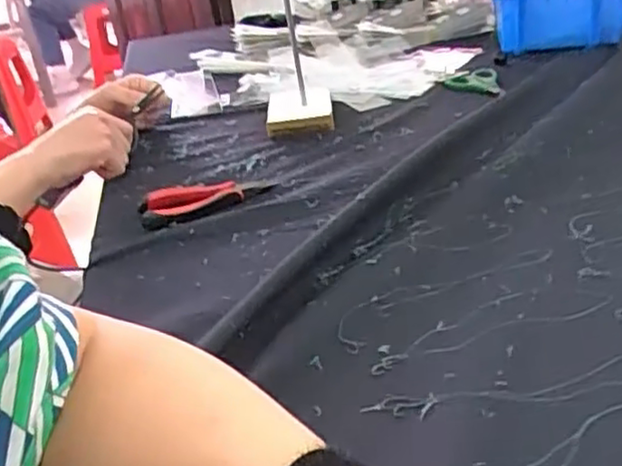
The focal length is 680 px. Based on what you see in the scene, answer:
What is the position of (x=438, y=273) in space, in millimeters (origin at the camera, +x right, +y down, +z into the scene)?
(83, 27, 446)

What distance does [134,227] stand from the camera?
22.90 inches

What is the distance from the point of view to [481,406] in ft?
1.099

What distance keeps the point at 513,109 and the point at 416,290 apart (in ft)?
0.972

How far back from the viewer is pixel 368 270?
460 millimetres

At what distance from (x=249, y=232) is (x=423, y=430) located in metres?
0.244

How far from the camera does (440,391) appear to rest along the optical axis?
1.154 ft

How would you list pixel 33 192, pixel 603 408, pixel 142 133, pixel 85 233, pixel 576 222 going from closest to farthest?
1. pixel 603 408
2. pixel 576 222
3. pixel 33 192
4. pixel 142 133
5. pixel 85 233

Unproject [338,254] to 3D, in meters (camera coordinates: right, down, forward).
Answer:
(0.019, 0.015, 0.483)

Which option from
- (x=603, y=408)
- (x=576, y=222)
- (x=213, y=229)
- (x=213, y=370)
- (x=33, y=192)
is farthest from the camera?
(x=33, y=192)

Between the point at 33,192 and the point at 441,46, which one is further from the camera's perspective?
the point at 441,46

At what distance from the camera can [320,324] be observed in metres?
0.417

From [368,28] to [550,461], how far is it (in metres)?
0.745

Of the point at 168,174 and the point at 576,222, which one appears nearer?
the point at 576,222

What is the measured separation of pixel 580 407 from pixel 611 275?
4.90 inches

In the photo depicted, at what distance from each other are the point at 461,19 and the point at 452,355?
0.671 metres

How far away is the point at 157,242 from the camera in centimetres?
55.1

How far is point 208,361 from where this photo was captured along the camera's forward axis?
0.987 feet

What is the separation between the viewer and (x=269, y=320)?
422mm

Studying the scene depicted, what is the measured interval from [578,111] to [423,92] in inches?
7.49

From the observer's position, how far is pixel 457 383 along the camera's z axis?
0.356m

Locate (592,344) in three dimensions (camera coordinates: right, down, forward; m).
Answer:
(0.154, 0.061, 0.373)
